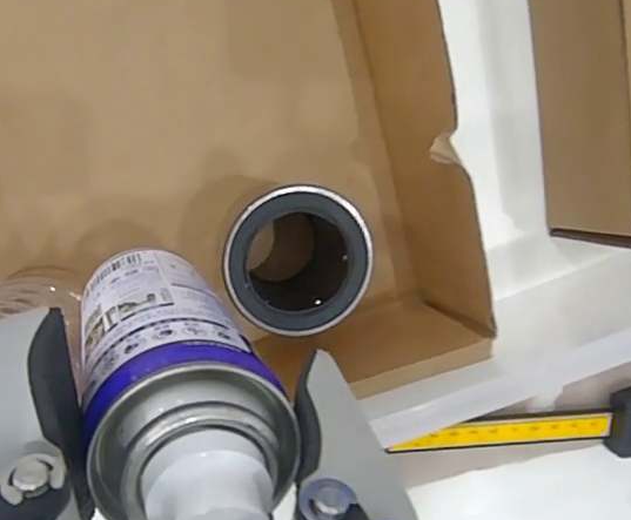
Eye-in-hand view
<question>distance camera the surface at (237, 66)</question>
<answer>25.0cm</answer>
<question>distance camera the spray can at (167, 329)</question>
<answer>11.8cm</answer>
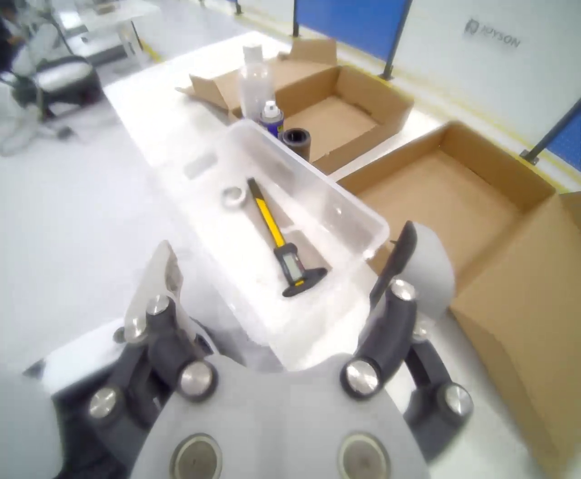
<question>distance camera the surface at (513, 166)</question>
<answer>35.6cm</answer>
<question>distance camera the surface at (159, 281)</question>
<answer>9.2cm</answer>
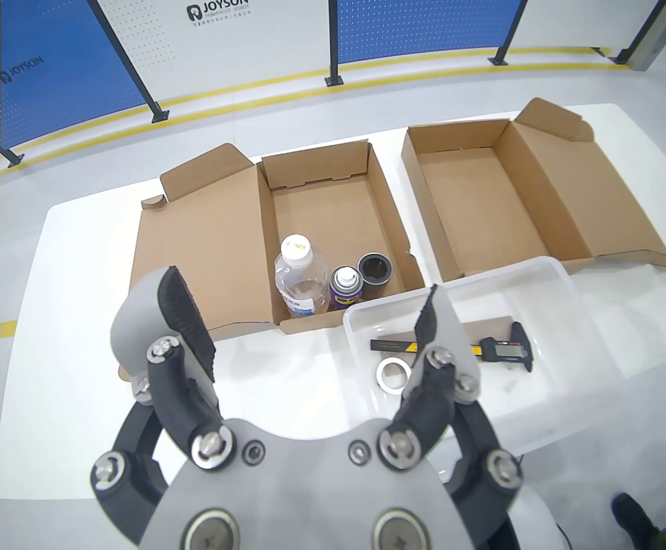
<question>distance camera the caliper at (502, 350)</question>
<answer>34.9cm</answer>
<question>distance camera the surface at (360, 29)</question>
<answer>174.5cm</answer>
